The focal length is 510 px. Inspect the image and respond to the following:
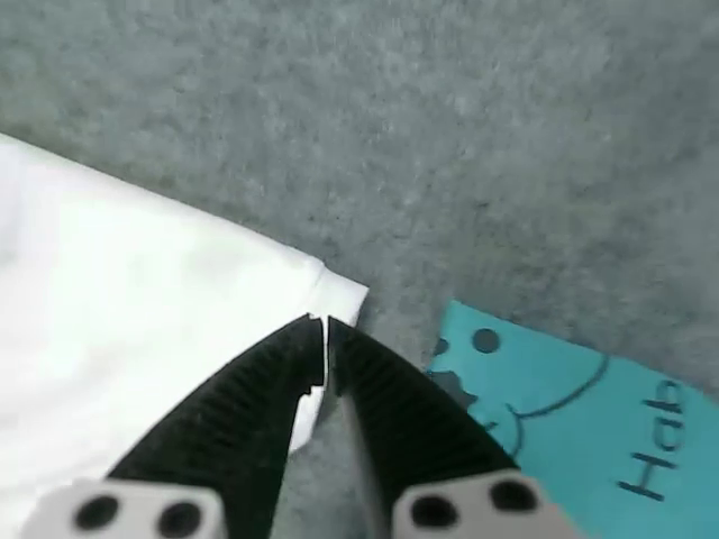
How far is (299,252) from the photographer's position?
195mm

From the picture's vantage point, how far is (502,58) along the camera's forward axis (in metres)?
0.198

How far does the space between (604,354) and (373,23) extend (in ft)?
0.507

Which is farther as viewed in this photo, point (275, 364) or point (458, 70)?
point (458, 70)

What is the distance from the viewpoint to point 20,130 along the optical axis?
17.7 centimetres

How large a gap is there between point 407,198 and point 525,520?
0.462 feet

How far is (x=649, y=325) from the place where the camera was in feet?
0.725

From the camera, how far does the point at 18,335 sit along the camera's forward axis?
18.4 centimetres

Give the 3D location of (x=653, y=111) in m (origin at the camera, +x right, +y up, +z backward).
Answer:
(0.123, 0.062, -0.210)

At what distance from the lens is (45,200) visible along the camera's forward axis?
0.591ft

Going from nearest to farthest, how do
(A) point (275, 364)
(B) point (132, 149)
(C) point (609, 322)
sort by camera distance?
1. (A) point (275, 364)
2. (B) point (132, 149)
3. (C) point (609, 322)

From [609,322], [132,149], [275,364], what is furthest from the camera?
[609,322]

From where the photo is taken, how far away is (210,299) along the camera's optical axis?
0.630 feet

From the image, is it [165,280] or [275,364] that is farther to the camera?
[165,280]

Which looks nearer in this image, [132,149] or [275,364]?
[275,364]

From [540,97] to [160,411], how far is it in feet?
0.627

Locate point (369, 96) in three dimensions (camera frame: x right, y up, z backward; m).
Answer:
(0.006, 0.063, -0.192)

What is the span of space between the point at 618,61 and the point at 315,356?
0.570 ft

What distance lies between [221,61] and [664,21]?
6.92 inches

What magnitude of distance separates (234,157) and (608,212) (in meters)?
0.152

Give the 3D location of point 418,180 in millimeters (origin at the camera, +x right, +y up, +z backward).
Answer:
(25, 33, -199)

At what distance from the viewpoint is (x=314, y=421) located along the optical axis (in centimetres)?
20.3

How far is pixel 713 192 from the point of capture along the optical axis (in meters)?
0.218
